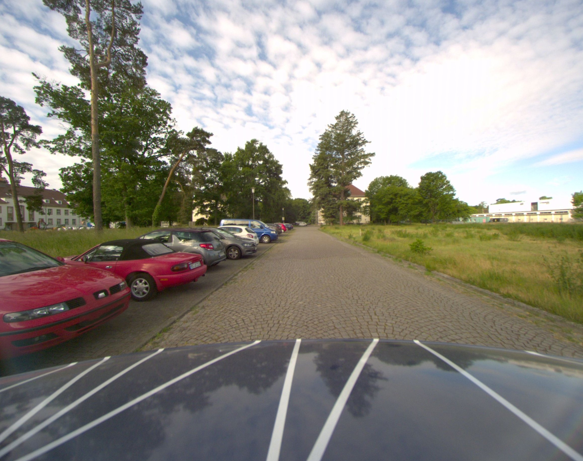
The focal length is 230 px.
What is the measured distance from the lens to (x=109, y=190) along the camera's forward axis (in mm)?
38214

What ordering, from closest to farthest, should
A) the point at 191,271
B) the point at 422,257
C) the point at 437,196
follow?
the point at 191,271 < the point at 422,257 < the point at 437,196

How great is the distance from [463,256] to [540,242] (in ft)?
31.7

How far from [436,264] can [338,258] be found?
4.00 metres

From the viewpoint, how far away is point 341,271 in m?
7.75

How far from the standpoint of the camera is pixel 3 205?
76.2 m

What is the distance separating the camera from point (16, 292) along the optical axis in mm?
3009

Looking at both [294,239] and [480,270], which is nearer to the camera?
[480,270]

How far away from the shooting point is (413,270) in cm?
800

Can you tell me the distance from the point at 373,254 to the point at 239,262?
22.1ft

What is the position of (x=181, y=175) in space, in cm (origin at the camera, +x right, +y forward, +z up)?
(-2057, 4332, 1030)

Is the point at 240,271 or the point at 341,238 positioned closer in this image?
the point at 240,271

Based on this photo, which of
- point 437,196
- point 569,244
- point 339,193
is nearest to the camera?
point 569,244

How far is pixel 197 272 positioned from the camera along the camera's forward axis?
18.7 feet

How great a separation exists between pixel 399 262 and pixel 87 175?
73207 mm

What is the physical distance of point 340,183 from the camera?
55550mm

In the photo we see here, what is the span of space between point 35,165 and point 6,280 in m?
54.7

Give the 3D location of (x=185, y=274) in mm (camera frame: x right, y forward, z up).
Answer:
(-2275, 5052, -935)

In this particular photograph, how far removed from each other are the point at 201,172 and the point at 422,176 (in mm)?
44404

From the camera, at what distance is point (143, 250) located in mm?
5389

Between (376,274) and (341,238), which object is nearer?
(376,274)

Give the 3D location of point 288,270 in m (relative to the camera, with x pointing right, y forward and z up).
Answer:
(-0.07, 8.20, -1.41)

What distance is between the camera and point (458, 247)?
13.5m
